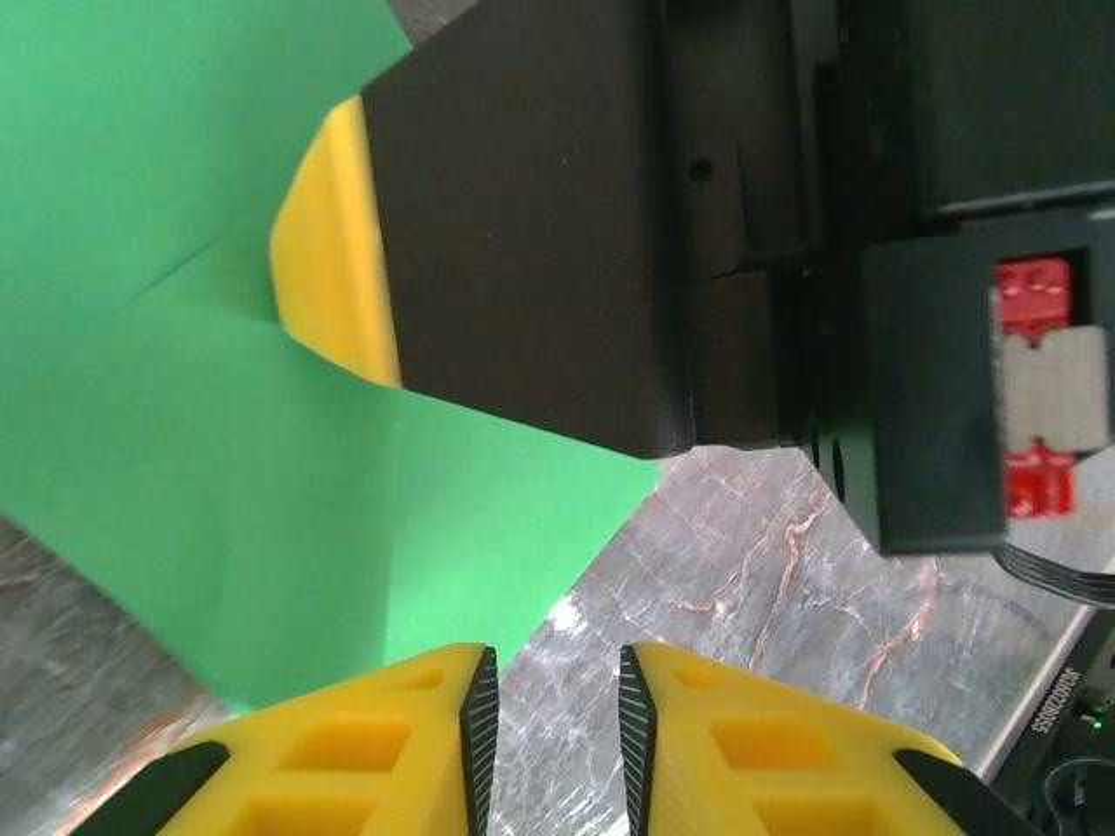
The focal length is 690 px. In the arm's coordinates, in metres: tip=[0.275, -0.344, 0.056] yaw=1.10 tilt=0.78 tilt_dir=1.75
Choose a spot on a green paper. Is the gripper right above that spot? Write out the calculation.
Green paper: pixel (307, 526)
Where the gripper would land: (417, 604)
Error right in the picture ≈ -0.021 m
Error up in the picture ≈ 0.017 m
Picture right, in the arm's axes = (cos(yaw), sin(yaw)) = (cos(1.10), sin(1.10)) = (0.454, 0.891)
Picture up, in the arm's axes = (-sin(yaw), cos(yaw)) = (-0.891, 0.454)
Move = error right * picture right + error up * picture up = -0.021 * (0.454, 0.891) + 0.017 * (-0.891, 0.454) = (-0.025, -0.011) m
Target = tip + move = (0.275, -0.344) + (-0.025, -0.011) = (0.250, -0.355) m
Distance to move = sqrt((-0.025)^2 + (-0.011)^2) = 0.027 m
Lined up (within 0.02 m)? 0.027 >= 0.02, so no
